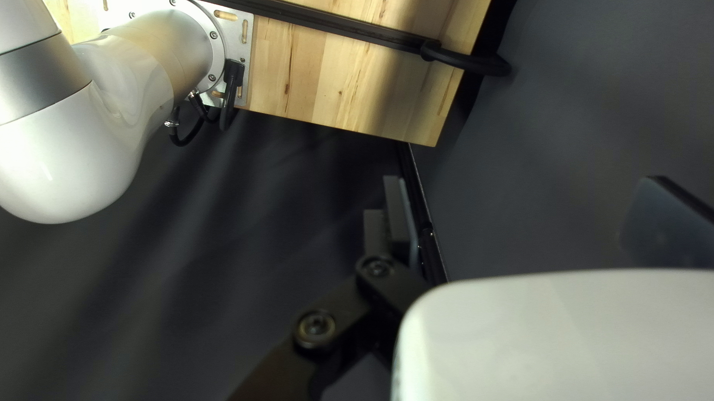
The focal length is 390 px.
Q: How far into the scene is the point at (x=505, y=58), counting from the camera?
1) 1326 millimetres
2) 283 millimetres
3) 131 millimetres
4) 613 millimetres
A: 4
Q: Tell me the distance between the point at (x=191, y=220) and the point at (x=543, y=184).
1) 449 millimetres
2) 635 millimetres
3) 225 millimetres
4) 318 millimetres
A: 2
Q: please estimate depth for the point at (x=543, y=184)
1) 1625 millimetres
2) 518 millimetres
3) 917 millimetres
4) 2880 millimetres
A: 2
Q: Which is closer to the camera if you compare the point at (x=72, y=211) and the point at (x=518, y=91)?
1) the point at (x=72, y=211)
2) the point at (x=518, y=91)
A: 1
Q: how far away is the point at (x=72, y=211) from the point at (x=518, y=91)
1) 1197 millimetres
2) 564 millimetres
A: 2
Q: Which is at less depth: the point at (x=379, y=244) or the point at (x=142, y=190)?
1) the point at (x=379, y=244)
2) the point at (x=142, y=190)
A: 1
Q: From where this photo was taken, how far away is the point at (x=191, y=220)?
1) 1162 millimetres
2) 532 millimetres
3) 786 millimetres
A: 3
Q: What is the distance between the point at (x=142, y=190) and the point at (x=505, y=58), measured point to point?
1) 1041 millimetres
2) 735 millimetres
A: 2
